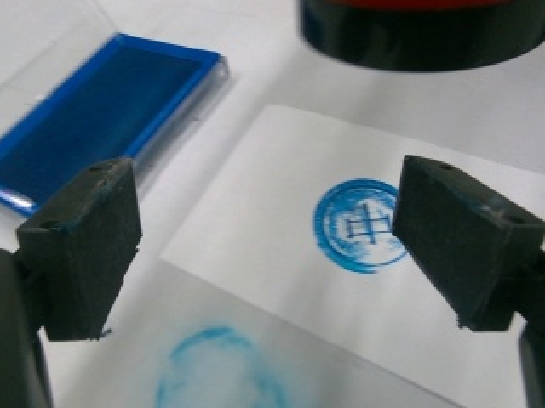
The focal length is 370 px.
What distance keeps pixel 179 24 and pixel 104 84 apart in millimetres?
88

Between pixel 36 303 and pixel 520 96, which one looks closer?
pixel 36 303

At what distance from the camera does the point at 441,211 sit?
89 mm

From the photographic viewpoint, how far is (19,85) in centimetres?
24.9

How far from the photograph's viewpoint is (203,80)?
0.205 meters

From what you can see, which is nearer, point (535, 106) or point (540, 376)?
point (540, 376)

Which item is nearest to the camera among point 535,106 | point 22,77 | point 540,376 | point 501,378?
point 540,376

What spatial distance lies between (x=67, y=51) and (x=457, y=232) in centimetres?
29.4

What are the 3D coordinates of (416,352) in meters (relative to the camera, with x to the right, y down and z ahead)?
(0.049, 0.051, 0.130)

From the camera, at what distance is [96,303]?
0.077 m

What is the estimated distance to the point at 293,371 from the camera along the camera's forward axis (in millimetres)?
130

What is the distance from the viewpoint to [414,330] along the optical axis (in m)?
0.134

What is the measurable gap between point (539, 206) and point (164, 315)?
0.158 meters

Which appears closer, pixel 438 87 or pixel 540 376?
pixel 540 376

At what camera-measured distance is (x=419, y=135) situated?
18.4 cm

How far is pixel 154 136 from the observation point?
7.26 inches

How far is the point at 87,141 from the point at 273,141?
0.097m

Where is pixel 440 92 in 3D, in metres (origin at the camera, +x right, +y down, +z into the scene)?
(0.088, -0.059, 0.199)

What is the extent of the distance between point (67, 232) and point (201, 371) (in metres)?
0.088

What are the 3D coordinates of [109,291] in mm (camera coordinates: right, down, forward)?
(-38, 21, 84)

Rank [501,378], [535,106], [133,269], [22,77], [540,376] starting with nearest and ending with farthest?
[540,376] → [501,378] → [133,269] → [535,106] → [22,77]

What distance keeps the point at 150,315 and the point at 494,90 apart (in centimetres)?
19.9

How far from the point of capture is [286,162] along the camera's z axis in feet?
0.601
